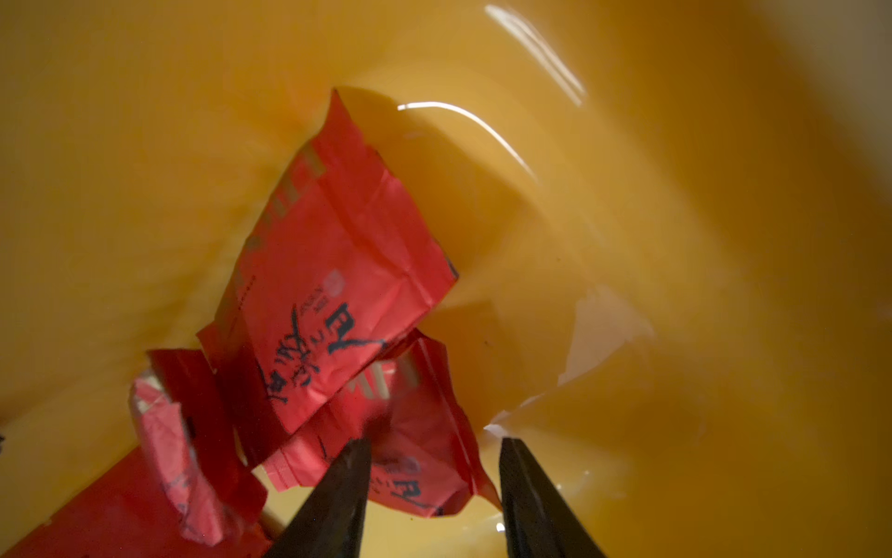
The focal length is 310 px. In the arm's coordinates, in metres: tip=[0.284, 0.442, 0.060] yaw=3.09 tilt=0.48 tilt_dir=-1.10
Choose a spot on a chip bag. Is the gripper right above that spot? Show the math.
Chip bag: pixel (215, 493)
Spot straight below the gripper: (439, 457)
Offset right in the picture ≈ -0.060 m
Offset up in the picture ≈ -0.007 m
Picture right, in the arm's axes = (cos(yaw), sin(yaw)) = (cos(3.09), sin(3.09)) = (-0.999, 0.052)
Picture up, in the arm's axes = (-sin(yaw), cos(yaw)) = (-0.052, -0.999)
Move = offset right · picture right + offset up · picture up = -0.060 · (-0.999, 0.052) + (-0.007) · (-0.052, -0.999) = (0.060, 0.004) m
Goal = tip + move = (0.284, 0.442) + (0.060, 0.004) = (0.344, 0.446) m
Distance to move = √(0.060² + 0.004²) = 0.060 m
Lined up (within 0.02 m)? 0.060 ≥ 0.02, so no
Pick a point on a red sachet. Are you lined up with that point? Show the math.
Red sachet: pixel (395, 405)
Spot straight below the gripper: (439, 457)
Offset right in the picture ≈ -0.012 m
Offset up in the picture ≈ 0.015 m
Picture right, in the arm's axes = (cos(yaw), sin(yaw)) = (cos(3.09), sin(3.09)) = (-0.999, 0.052)
Picture up, in the arm's axes = (-sin(yaw), cos(yaw)) = (-0.052, -0.999)
Move = offset right · picture right + offset up · picture up = -0.012 · (-0.999, 0.052) + 0.015 · (-0.052, -0.999) = (0.011, -0.016) m
Goal = tip + move = (0.284, 0.442) + (0.011, -0.016) = (0.295, 0.426) m
Distance to move = √(0.011² + (-0.016)²) = 0.019 m
Lined up (within 0.02 m)? 0.019 < 0.02, so yes
